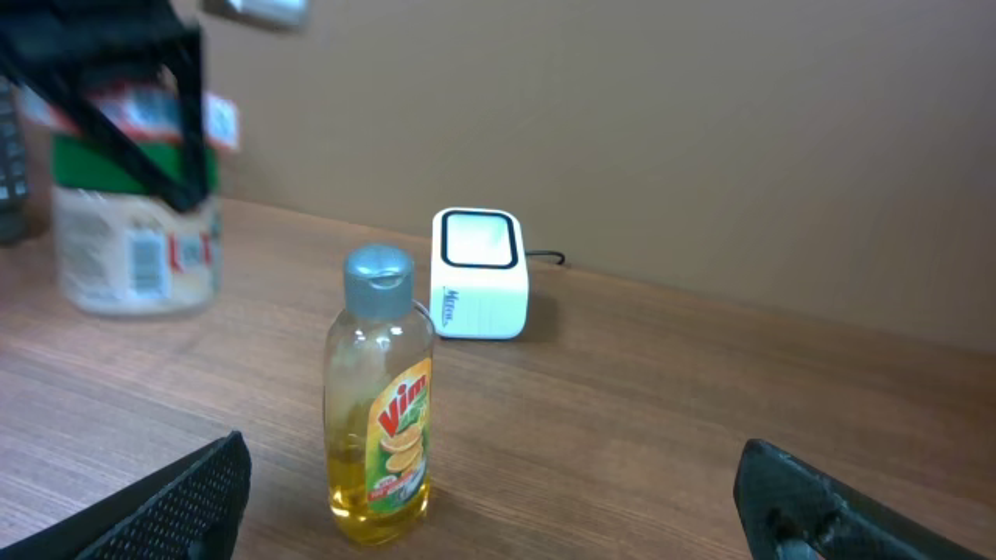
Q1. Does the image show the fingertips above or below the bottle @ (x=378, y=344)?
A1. The fingertips appear below the bottle @ (x=378, y=344) in the image.

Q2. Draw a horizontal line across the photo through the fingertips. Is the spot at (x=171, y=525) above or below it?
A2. The spot at (x=171, y=525) appears below the fingertips in the photo.

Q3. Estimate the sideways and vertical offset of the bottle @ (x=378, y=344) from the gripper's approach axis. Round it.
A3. The gripper should go 0.05 m left and 0.05 m down.

